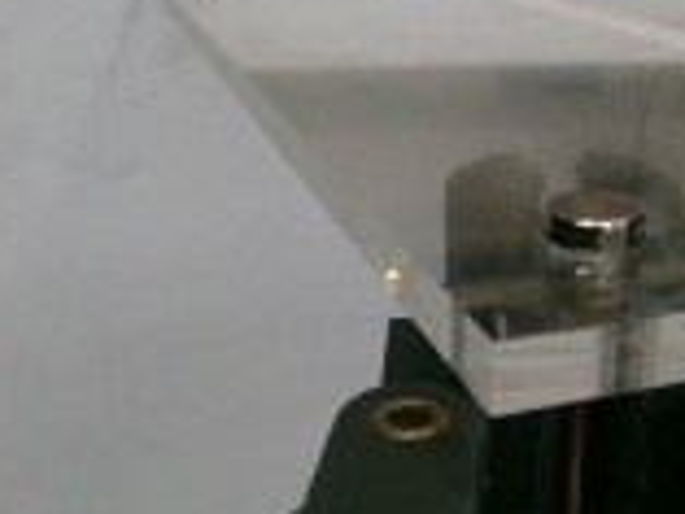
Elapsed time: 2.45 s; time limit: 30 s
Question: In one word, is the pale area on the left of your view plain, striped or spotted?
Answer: Plain

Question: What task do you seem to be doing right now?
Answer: No clear task can be made out, as the view only shows part of a clear plate fixed with a metal cap above some black parts.

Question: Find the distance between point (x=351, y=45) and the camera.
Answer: 26.9cm.

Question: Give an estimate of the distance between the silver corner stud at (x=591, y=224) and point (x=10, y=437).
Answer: 12.6cm.

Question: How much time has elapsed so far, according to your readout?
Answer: The elapsed time is 2.45 s.

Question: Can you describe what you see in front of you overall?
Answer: A thick, clear plate with a cut corner sits over dark parts, with a round, shiny metal cap near that corner. Below it is a black piece with a brass-coloured ring set into it. A plain, pale grey surface fills the left side, and the picture is rather blurry.

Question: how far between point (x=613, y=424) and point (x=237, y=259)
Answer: 13.8cm.

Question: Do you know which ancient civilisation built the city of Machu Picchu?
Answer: Machu Picchu was built by the Inca.

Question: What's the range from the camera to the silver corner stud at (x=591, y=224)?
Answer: 8.4cm.

